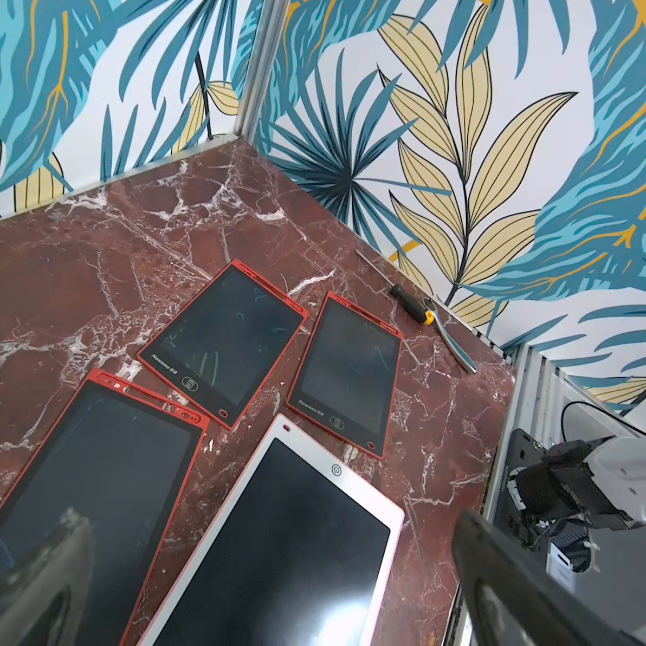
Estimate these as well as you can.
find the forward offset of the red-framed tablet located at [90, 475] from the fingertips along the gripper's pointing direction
19.0 cm
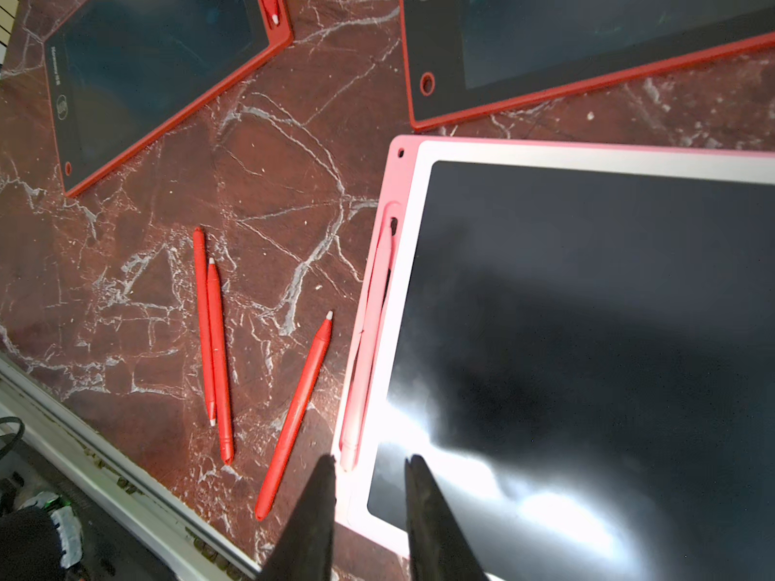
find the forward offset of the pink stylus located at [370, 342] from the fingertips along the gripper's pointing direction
7.4 cm
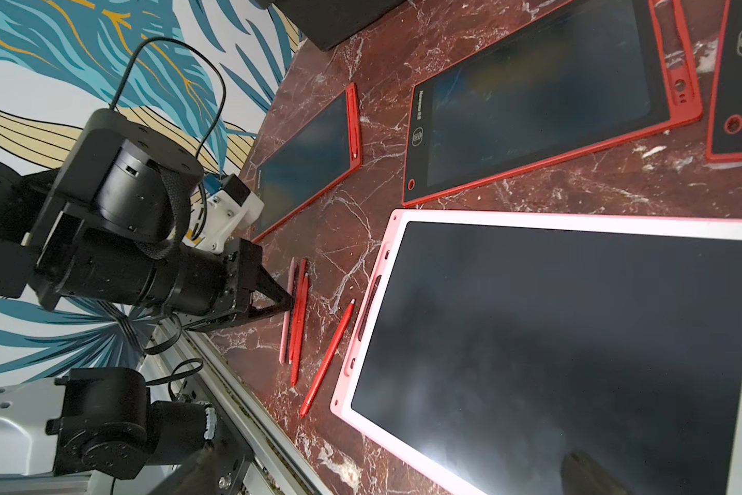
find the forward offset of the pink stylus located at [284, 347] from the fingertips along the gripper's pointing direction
25.2 cm
